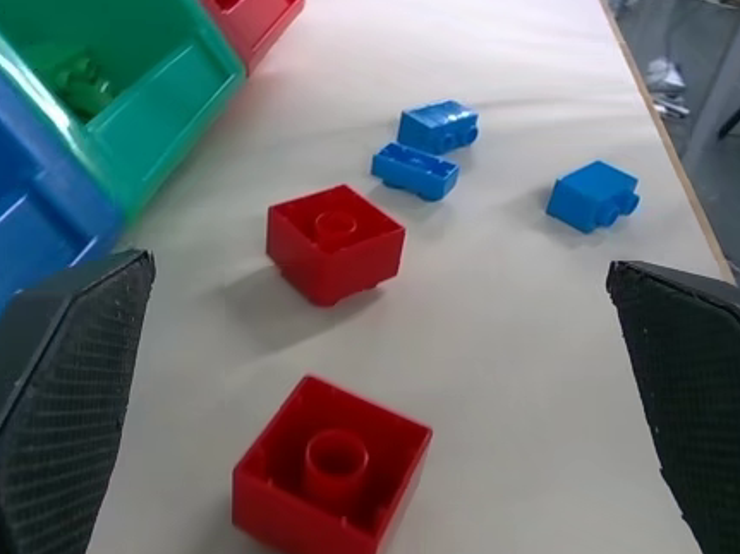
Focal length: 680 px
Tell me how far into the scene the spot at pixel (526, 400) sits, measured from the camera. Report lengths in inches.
Roughly 7.6 inches from the viewpoint.
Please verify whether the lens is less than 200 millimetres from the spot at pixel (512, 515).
Yes.
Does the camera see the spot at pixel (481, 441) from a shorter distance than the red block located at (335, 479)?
No.
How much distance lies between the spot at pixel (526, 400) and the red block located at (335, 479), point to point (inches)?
About 2.9 inches, straight-line.
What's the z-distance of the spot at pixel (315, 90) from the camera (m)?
Roughly 0.349 metres from the viewpoint.
